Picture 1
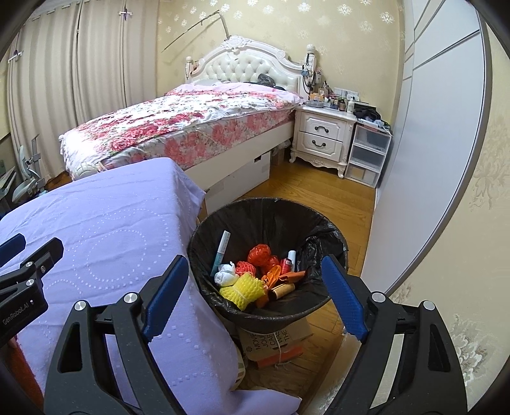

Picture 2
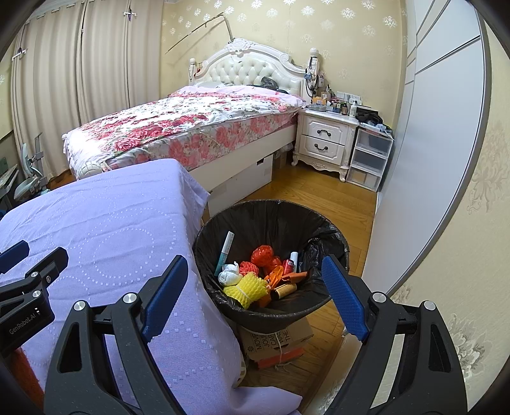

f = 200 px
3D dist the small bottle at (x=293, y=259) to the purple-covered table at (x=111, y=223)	377 mm
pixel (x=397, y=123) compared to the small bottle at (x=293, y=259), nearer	the small bottle at (x=293, y=259)
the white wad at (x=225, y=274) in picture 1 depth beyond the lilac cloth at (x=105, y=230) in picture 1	95 mm
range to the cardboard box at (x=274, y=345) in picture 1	396 mm
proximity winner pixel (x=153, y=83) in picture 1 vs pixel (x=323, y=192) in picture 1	pixel (x=323, y=192) in picture 1
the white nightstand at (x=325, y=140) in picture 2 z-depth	1549 mm
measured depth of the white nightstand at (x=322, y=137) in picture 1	1544 mm
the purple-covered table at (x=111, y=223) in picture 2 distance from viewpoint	251 mm
